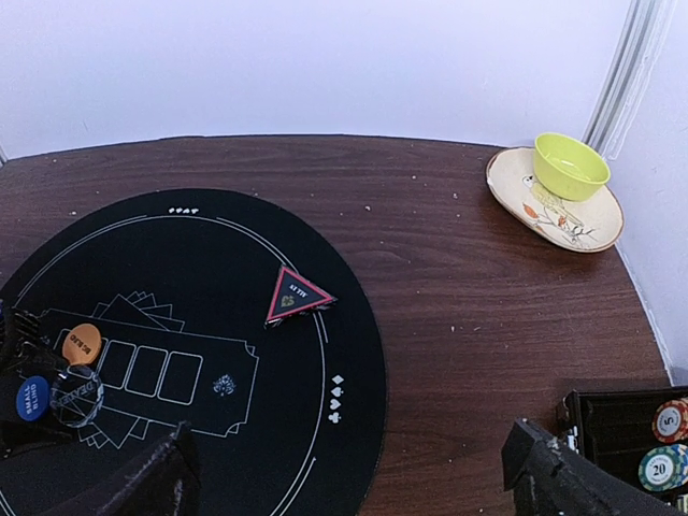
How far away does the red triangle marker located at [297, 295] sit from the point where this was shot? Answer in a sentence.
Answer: Its depth is about 325 mm.
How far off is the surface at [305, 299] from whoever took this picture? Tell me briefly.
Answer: About 322 mm.
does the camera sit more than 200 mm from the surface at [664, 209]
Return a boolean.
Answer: True
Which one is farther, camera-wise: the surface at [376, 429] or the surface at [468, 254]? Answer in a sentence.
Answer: The surface at [468, 254] is more distant.
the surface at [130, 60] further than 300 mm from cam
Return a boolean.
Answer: True
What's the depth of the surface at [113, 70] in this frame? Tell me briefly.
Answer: 438 mm.
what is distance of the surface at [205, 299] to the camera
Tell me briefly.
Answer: Maybe 331 mm.
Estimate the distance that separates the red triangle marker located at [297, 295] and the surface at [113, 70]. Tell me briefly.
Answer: About 472 mm, straight-line.
